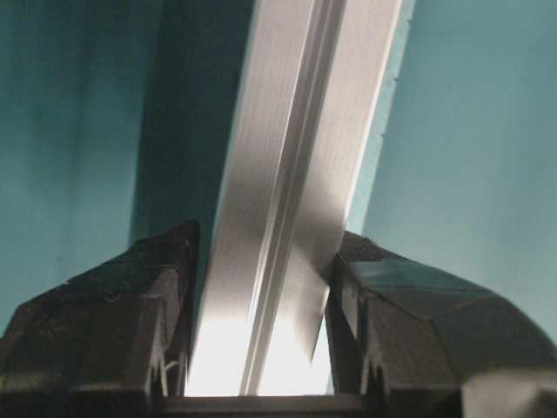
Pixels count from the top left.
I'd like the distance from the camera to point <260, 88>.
11.1 centimeters
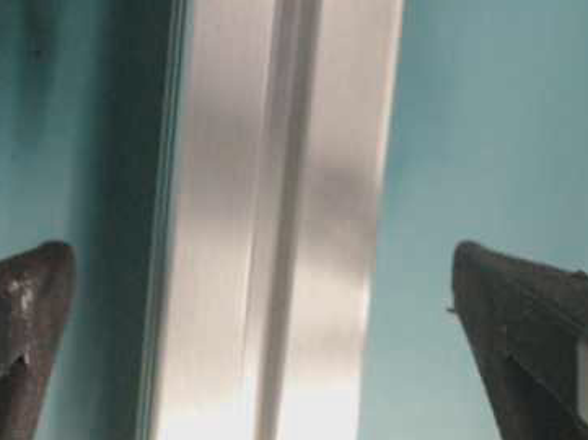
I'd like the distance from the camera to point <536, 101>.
20.6 centimeters
